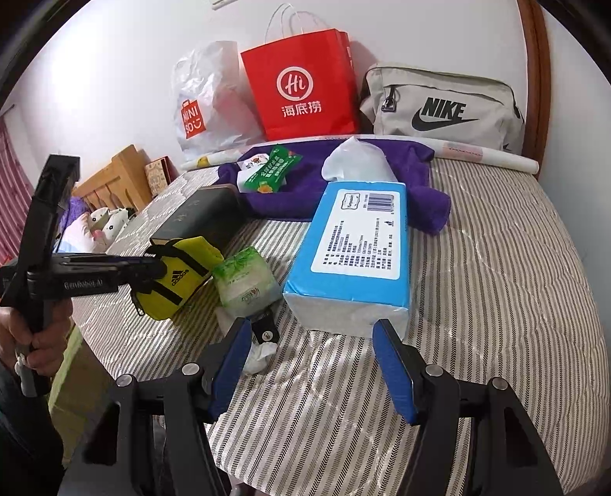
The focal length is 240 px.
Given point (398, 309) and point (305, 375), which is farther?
point (305, 375)

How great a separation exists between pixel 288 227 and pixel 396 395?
0.27 meters

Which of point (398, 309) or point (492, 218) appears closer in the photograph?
point (398, 309)

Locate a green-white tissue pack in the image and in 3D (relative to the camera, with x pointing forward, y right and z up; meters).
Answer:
[247,282], at (0.224, -0.056, -0.033)

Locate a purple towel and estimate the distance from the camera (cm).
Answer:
(307, 183), 38.6 cm

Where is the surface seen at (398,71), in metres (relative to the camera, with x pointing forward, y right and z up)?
(0.371, 0.189, 0.373)

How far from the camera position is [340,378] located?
0.17m

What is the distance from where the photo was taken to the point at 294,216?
324 millimetres

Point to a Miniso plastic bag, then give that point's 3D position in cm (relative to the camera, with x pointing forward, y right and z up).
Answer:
(206, 109), at (48.2, -24.4, 34.3)

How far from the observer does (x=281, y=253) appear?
0.29m

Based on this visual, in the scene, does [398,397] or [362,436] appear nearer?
[398,397]

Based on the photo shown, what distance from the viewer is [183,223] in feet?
0.89

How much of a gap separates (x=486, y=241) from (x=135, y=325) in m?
0.47

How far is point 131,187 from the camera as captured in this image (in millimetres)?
877

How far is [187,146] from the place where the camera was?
23.11 inches

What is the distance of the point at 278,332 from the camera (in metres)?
0.21

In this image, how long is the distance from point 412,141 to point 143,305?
0.47 m

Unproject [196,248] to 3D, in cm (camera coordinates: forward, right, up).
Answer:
(22.7, -11.1, 0.1)

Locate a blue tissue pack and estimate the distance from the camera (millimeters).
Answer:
[358, 246], 184 millimeters

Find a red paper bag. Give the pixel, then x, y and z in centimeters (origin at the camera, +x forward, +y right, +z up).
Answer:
(303, 90), at (45.5, -0.7, 35.6)

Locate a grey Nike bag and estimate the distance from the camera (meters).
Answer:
(443, 105), 0.351 meters

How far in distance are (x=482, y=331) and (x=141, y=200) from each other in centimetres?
124.0

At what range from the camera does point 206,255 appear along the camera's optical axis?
0.778ft
